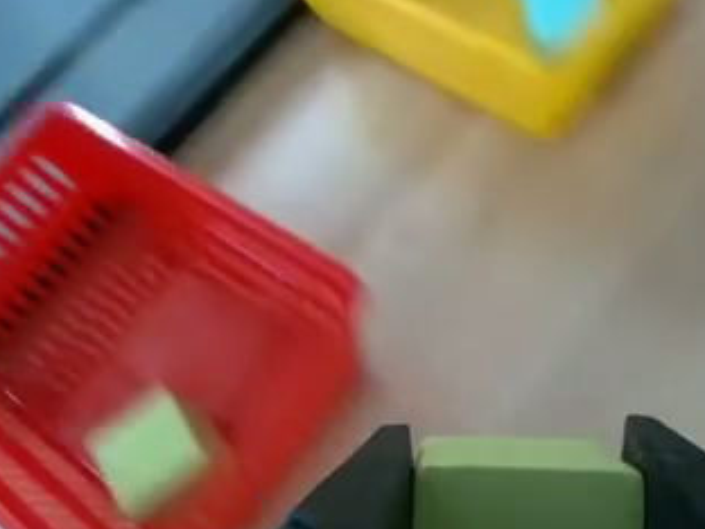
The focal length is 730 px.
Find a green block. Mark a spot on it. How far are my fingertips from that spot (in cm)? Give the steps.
Where the fingertips would meet: at (515, 462), depth ≈ 11.0 cm
Green block: at (150, 448), depth ≈ 22.9 cm
Ahead = object depth - fingertip depth = 22.9 - 11.0 = 11.9 cm
Right of the fingertips ≈ -10.4 cm
Down from the fingertips ≈ 1.7 cm
Straight-line distance = √(ahead² + right² + down²) = √(11.9² + (-10.4)² + 1.7²) = 15.9 cm
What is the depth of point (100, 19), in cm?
143.5
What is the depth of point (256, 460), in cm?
20.8
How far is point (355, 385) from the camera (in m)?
0.258
